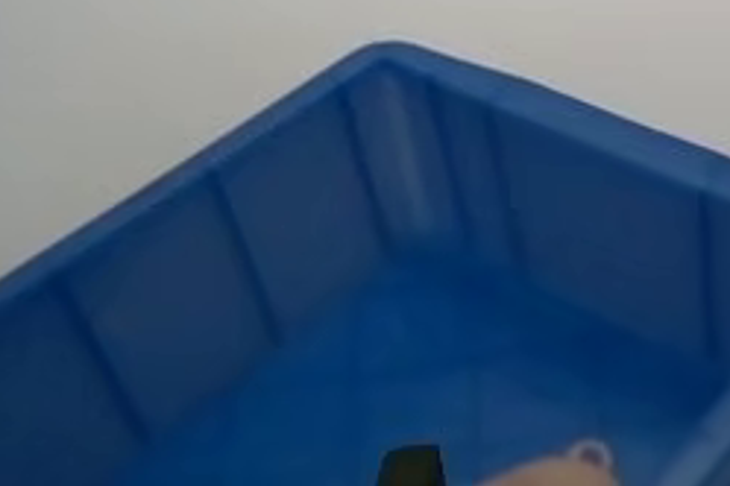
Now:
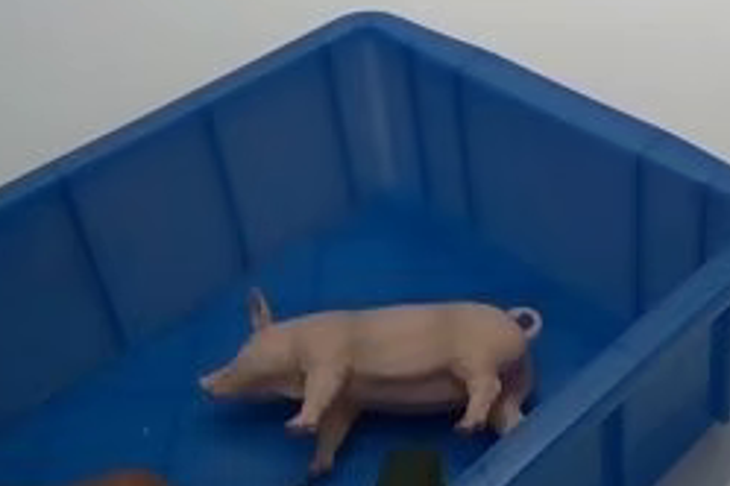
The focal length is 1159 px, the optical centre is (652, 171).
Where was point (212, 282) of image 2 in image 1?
[239, 359]
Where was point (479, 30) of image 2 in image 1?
[511, 43]
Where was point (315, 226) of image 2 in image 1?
[347, 284]
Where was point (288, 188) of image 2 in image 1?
[314, 247]
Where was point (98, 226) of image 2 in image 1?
[102, 317]
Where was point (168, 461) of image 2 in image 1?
out of view
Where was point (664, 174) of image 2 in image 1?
out of view
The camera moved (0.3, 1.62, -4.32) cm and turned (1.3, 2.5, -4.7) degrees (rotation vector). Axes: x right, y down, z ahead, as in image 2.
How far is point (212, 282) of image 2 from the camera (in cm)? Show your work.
Same point in image 1: (239, 359)
Lens distortion: small
With the camera's turn undone = (239, 359) rotated by (-1.3, -2.5, 4.7) degrees = (164, 352)
Parallax in y = 352 - 282 = 70 px
Pixels from centre = 352 - 171 = 181 px
Depth = (focal length · move down - pixels from centre · move ahead) / parallax = (1159 · 1.62 - 181 · (-4.32)) / 70 = (1877.58 - (-781.92)) / 70 = 2659.5 / 70 = 38.0 cm
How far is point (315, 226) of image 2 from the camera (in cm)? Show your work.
Same point in image 1: (347, 284)
Lens distortion: small
With the camera's turn undone = (347, 284) rotated by (-1.3, -2.5, 4.7) degrees = (282, 284)
Parallax in y = 284 - 226 = 58 px
Pixels from centre = 284 - 171 = 113 px
Depth = (focal length · move down - pixels from centre · move ahead) / parallax = (1159 · 1.62 - 113 · (-4.32)) / 58 = (1877.58 - (-488.16)) / 58 = 2365.74 / 58 = 40.8 cm
